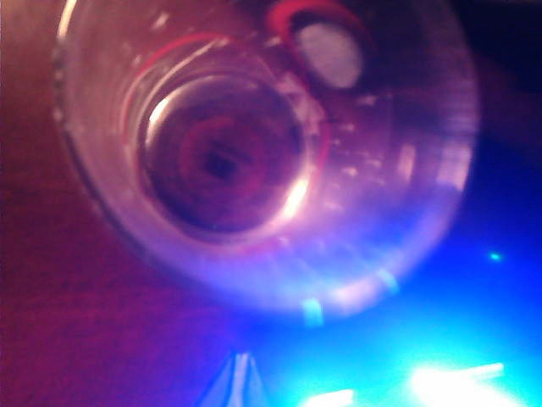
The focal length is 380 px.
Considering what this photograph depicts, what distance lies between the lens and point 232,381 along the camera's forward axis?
84 millimetres

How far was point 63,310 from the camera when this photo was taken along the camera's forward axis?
0.146 m

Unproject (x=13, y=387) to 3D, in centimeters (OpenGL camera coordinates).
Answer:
(-9.8, -6.8, -14.1)

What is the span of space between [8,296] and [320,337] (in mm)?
126

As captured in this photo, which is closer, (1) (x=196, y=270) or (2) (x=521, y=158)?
(1) (x=196, y=270)

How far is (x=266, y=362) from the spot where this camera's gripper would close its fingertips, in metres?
0.080

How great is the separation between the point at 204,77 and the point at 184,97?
1.2 cm

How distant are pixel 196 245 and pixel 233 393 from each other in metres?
0.087

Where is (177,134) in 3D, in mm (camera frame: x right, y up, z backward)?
(-41, 29, -158)

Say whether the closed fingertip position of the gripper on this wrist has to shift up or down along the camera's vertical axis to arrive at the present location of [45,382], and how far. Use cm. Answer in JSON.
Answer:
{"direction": "down", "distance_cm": 2.9}

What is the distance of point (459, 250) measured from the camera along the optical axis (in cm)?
19.9

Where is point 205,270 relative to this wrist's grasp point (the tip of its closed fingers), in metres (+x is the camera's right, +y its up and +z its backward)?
(-0.021, 0.010, -0.066)

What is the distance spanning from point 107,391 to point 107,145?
96mm

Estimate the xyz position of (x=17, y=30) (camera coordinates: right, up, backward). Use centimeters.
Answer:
(-9.7, 6.5, -14.2)

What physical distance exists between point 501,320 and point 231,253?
0.151 m

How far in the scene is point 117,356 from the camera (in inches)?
5.96

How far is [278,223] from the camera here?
0.170m

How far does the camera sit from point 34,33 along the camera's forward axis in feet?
0.472

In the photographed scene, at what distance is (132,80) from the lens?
15.5cm

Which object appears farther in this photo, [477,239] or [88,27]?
[477,239]

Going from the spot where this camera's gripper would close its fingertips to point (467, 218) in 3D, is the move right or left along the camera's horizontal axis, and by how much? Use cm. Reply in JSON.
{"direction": "right", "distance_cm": 10.8}

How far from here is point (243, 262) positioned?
0.166 metres

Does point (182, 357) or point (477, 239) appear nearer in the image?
point (182, 357)

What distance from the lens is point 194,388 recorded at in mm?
159
